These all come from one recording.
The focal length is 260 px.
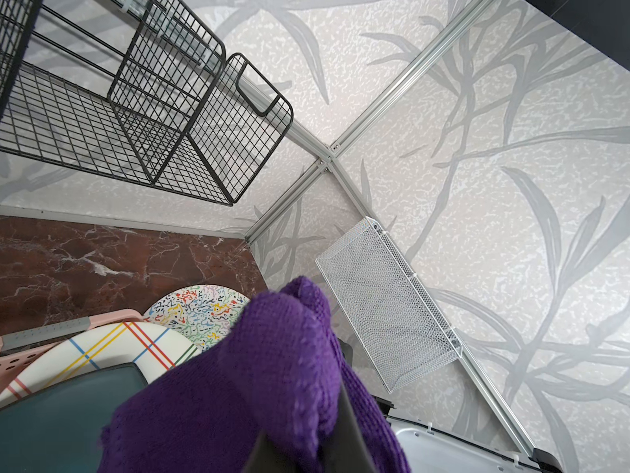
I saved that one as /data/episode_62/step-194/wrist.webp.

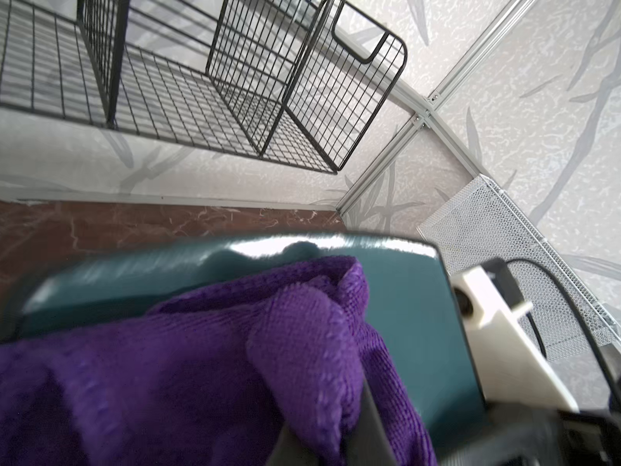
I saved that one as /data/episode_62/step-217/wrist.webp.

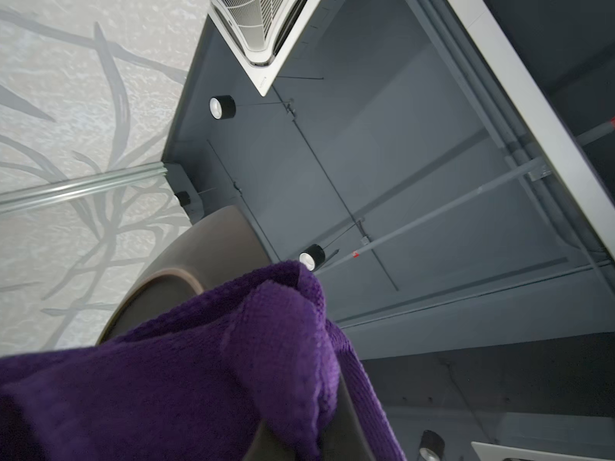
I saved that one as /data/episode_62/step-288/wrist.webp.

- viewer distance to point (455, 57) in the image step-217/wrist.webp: 59.4 cm
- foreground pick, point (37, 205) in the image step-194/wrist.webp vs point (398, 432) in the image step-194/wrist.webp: Point (398, 432) in the image step-194/wrist.webp
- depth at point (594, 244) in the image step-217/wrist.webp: 46.9 cm
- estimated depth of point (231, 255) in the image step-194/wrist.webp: 78.5 cm
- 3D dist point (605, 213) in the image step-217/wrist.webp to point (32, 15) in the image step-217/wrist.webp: 86.4 cm
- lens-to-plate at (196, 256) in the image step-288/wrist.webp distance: 15.5 cm
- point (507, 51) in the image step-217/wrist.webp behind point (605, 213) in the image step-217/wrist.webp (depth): 10.3 cm
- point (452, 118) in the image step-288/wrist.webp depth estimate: 190.4 cm
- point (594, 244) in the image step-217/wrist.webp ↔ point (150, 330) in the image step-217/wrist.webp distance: 72.2 cm
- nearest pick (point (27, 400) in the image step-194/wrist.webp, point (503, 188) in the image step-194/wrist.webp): Point (27, 400) in the image step-194/wrist.webp
